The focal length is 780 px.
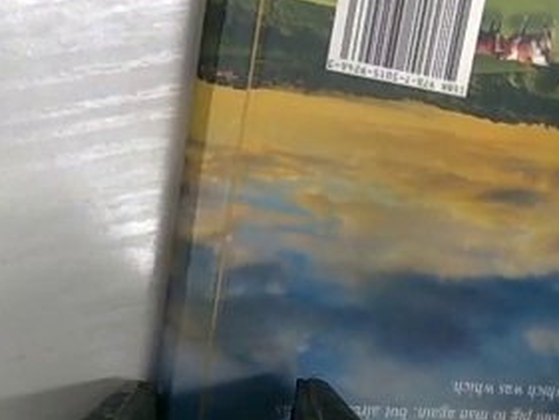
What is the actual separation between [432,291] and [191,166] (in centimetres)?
5.2

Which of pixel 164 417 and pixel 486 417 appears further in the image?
pixel 486 417

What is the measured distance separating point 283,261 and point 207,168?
21 millimetres

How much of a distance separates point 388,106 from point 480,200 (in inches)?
1.05

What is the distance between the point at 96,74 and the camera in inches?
5.17

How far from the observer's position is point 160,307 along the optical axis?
14.3 centimetres

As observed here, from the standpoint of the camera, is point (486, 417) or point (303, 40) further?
point (486, 417)

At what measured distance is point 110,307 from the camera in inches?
5.45

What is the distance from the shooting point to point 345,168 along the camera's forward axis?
0.139 m

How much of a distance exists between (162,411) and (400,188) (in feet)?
0.194

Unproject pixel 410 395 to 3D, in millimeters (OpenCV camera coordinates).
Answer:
(26, 37, 151)

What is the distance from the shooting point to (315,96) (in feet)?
0.445

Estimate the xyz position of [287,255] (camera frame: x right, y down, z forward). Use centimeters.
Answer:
(0.1, 0.8, 13.8)

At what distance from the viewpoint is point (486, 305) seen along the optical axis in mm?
154

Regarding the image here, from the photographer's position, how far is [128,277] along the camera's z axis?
139 mm

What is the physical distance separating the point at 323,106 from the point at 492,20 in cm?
3.5

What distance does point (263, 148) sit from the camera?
134 mm

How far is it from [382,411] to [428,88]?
0.201ft

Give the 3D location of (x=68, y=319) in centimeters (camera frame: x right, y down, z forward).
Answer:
(-3.7, 1.9, 13.5)

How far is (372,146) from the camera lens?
0.461 feet
